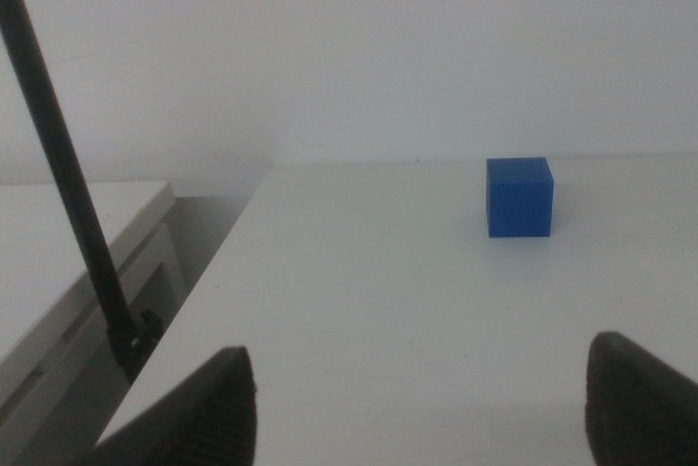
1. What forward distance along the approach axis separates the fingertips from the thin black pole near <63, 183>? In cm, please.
29.2
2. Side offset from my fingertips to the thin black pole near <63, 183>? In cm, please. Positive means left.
23.8
